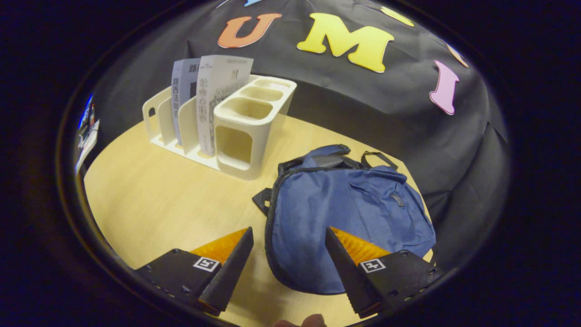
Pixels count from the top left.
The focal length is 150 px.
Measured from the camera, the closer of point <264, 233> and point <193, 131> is point <264, 233>.
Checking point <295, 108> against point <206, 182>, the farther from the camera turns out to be point <295, 108>.
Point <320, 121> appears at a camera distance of 65.1 centimeters.
